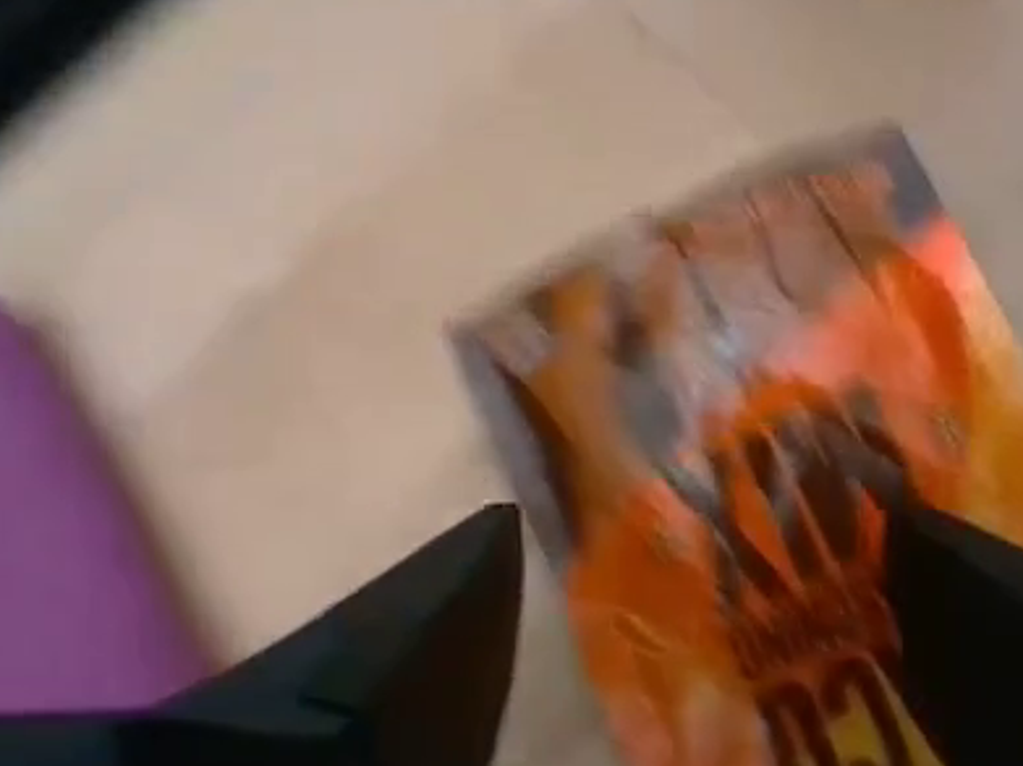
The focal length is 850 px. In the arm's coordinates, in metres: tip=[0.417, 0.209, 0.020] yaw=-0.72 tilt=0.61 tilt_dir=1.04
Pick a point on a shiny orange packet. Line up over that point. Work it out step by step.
Shiny orange packet: at (794, 369)
Spot straight below the gripper: (695, 550)
Gap right in the image ~ 0.013 m
Gap up in the image ~ 0.021 m
Image right, in the arm's axes = (cos(yaw), sin(yaw)) = (cos(-0.72), sin(-0.72)) = (0.752, -0.659)
Image up, in the arm's axes = (-sin(yaw), cos(yaw)) = (0.659, 0.752)
Move = gap right * image right + gap up * image up = 0.013 * (0.752, -0.659) + 0.021 * (0.659, 0.752) = (0.024, 0.007) m
Goal = tip + move = (0.417, 0.209) + (0.024, 0.007) = (0.441, 0.216) m
Distance to move = sqrt(0.024**2 + 0.007**2) = 0.025 m
Already lined up (within 0.02 m)? 0.025 >= 0.02, so no
